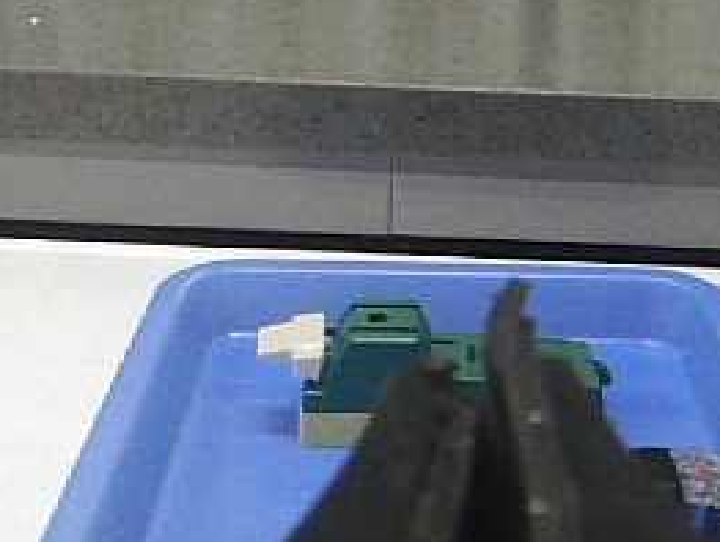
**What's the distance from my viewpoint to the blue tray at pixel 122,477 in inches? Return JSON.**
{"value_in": 19.3}

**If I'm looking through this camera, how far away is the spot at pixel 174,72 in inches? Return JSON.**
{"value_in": 28.4}

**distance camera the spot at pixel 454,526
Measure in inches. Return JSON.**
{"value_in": 3.8}

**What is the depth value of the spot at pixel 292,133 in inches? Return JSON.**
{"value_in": 28.4}

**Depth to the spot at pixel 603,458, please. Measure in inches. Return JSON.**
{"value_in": 3.9}

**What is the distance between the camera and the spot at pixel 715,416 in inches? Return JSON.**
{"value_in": 22.0}

